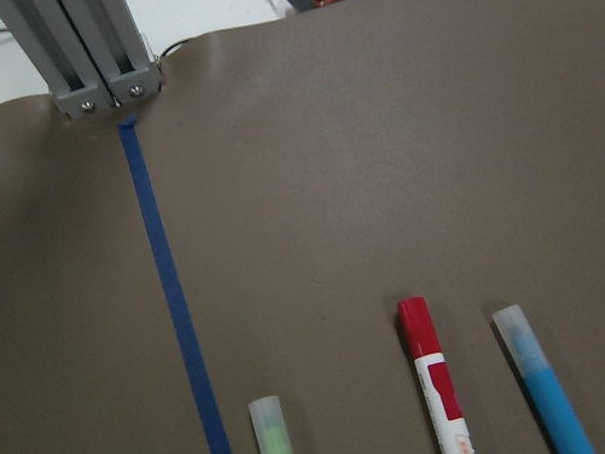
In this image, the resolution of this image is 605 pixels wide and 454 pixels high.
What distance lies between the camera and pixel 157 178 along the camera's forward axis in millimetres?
345

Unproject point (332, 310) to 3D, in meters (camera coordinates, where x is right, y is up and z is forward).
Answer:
(0.017, -0.046, 0.310)

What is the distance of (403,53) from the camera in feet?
1.22

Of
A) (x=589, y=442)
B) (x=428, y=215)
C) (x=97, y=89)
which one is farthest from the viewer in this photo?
(x=97, y=89)

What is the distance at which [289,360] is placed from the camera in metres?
0.30

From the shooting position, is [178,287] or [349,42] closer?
[178,287]

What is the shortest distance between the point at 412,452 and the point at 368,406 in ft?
0.10

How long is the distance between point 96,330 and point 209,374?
0.07 metres

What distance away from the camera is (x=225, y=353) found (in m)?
0.30

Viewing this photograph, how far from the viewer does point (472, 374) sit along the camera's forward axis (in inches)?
11.60

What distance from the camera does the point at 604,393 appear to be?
11.37 inches

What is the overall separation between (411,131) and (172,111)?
155 mm

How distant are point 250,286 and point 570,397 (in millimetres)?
178

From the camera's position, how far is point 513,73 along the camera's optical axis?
0.36 metres

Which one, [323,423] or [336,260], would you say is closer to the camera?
[323,423]

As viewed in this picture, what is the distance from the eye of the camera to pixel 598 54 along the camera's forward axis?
36.6cm

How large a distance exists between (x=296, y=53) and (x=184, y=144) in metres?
0.10

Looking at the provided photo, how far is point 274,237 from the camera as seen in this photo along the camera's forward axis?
0.33m

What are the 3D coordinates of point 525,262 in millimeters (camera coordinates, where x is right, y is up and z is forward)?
(126, -20, 316)

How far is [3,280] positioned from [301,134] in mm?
198

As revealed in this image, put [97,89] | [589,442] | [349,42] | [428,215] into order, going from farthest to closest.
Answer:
1. [349,42]
2. [97,89]
3. [428,215]
4. [589,442]

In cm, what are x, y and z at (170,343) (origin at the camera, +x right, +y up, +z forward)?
(-7.2, -6.4, 30.7)

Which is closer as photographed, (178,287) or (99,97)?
(178,287)
